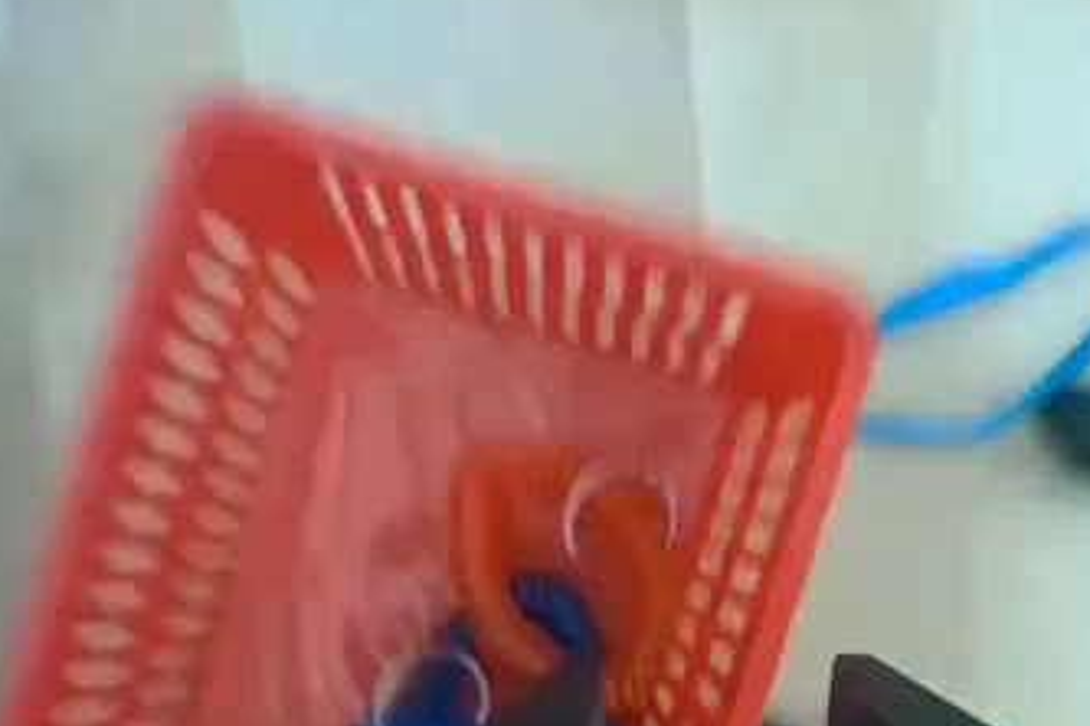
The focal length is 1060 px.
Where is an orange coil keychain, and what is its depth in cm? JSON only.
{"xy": [558, 521], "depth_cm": 21.2}
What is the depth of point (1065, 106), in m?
0.221
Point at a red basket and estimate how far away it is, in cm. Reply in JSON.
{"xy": [391, 312], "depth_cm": 21.7}
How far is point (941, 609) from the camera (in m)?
0.222
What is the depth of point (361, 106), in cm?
21.9
